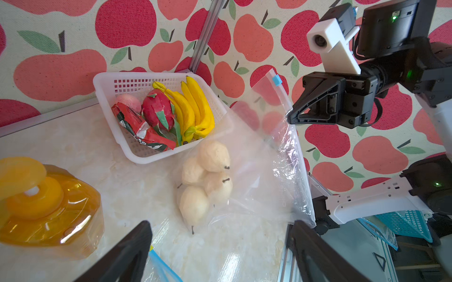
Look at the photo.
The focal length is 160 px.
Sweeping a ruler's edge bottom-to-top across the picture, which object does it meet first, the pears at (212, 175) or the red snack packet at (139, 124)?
the pears

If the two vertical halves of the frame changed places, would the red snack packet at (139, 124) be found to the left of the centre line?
no

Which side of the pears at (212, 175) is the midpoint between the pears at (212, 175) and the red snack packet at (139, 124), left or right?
left

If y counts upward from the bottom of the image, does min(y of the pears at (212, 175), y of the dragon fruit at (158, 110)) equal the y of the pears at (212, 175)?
yes

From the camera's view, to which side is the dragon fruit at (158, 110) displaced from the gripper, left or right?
left

